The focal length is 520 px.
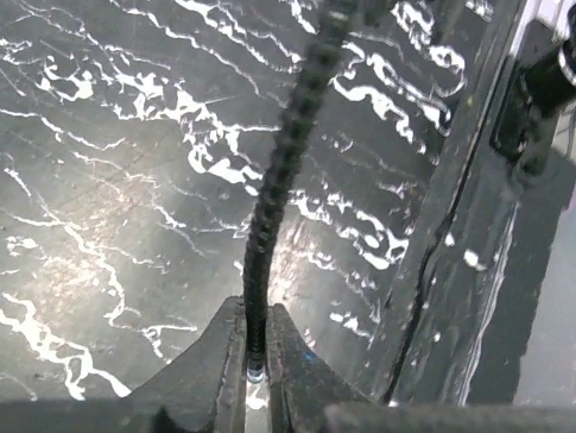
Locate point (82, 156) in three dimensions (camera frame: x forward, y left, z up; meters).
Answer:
(0.401, 0.162, 0.047)

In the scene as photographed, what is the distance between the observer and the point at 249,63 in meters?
0.482

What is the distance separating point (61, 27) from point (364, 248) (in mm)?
320

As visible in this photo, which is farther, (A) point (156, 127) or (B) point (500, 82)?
(B) point (500, 82)

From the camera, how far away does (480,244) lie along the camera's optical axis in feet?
1.715

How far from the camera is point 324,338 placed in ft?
1.418

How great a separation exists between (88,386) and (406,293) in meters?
0.286

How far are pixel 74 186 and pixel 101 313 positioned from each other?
10.1 cm

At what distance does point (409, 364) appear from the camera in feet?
1.500

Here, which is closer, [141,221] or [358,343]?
[141,221]

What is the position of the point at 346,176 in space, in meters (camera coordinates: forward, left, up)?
(0.485, -0.054, 0.036)

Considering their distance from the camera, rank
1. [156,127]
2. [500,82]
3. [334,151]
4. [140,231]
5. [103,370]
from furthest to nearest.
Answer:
[500,82] > [334,151] > [156,127] > [140,231] > [103,370]

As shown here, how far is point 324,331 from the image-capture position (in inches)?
17.08

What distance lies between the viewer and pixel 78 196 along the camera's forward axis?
39.1cm

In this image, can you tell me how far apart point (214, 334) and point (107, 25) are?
16.00 inches

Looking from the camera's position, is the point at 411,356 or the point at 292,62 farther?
the point at 292,62

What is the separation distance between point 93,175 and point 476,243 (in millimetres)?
368

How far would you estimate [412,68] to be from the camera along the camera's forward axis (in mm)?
555

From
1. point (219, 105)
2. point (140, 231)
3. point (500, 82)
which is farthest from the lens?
point (500, 82)

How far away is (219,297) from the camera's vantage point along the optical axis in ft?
1.337

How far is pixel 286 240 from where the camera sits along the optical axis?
44.5cm

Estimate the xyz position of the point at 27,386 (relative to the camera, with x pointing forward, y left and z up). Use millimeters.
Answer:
(341, 181, -118)

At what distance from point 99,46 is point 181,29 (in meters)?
0.076
